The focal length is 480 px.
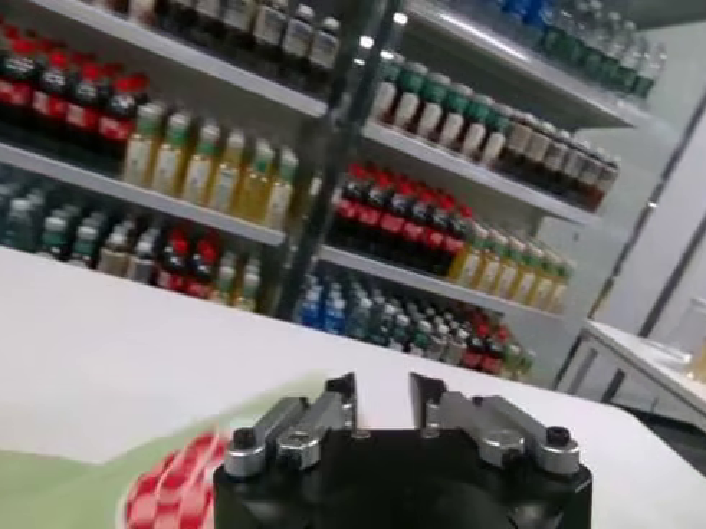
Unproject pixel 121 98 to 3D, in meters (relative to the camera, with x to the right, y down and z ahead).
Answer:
(-0.556, -0.398, 1.143)

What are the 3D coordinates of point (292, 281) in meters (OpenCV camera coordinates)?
(-0.160, 0.044, 1.263)

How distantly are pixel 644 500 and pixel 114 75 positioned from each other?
136.2 centimetres

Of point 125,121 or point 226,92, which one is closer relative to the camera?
point 125,121

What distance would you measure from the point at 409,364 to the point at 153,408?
346 mm

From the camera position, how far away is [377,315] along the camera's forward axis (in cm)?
145.9

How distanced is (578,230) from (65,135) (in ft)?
5.237

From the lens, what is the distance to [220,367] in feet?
1.536

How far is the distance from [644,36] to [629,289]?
144.2 cm

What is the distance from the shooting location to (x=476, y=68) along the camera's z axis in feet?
5.122

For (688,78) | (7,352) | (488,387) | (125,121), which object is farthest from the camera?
(688,78)

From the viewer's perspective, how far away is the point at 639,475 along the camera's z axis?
0.605 meters

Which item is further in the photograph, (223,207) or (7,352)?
(223,207)

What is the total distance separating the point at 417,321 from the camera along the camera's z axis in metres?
1.529

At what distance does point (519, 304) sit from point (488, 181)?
0.435 m

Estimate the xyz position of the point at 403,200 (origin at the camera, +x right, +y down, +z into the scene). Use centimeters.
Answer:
(14.7, -18.6, 139.1)

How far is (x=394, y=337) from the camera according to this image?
1.490 metres

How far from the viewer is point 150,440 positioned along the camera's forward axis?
1.142ft

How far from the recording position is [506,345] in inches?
63.92

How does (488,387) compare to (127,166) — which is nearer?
(488,387)

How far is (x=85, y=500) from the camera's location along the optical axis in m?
0.280

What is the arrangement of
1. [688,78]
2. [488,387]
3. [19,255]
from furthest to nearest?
[688,78] → [488,387] → [19,255]

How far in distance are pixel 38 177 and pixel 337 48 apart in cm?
91.1
